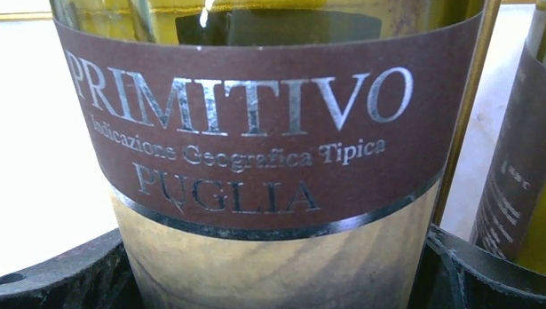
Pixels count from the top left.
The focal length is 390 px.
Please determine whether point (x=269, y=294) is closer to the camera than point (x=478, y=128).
yes
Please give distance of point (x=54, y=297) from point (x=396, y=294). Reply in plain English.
roughly 6.5 cm
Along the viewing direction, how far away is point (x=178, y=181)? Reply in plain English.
Roughly 5.8 cm.
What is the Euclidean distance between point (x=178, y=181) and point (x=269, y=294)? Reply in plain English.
I'd say 2.6 cm.
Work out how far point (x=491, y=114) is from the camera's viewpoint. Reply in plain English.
Point (x=491, y=114) sits about 20.3 cm away.
